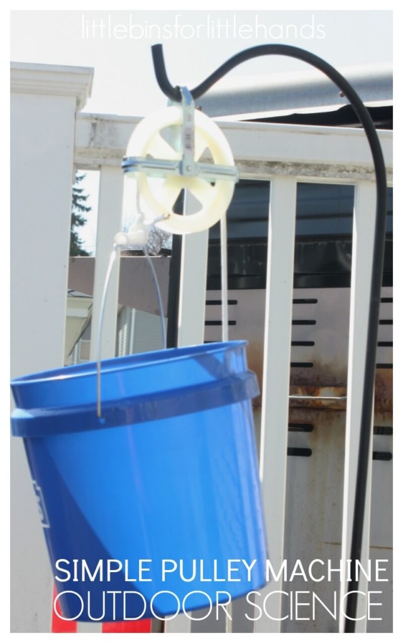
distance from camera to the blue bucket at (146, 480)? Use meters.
1.161 m
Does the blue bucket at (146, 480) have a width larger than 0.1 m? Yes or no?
Yes
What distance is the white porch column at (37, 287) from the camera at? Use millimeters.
1471 mm
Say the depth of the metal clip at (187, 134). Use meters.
1.230 m
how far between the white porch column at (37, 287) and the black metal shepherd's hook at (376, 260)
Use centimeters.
44.2 cm
